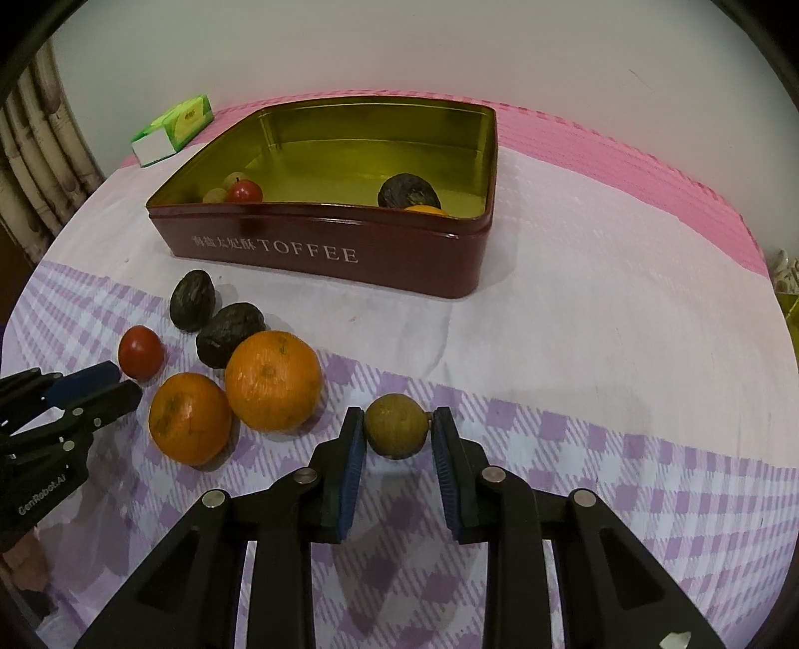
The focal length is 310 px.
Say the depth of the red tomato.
12.7 cm.
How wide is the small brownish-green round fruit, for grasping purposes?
2.6 cm.
